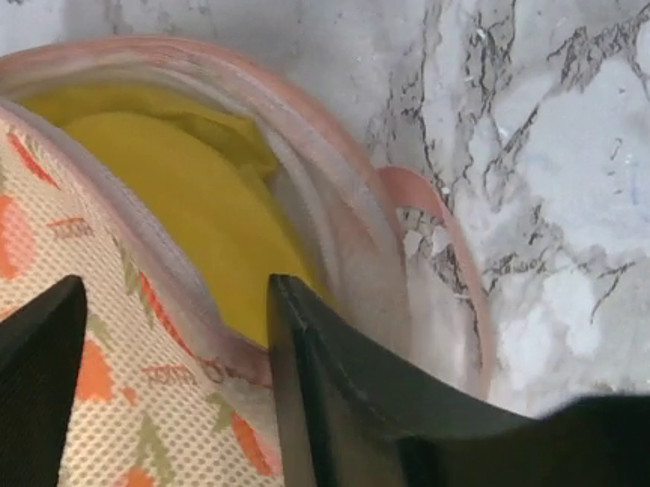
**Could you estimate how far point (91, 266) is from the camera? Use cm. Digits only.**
18.2

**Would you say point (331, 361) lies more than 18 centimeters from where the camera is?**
no

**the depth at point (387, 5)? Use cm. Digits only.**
22.0

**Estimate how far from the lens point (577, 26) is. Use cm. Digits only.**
20.9

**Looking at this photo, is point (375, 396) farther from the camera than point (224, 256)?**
no

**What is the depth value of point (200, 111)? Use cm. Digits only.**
19.2

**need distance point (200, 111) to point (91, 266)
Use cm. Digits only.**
5.7

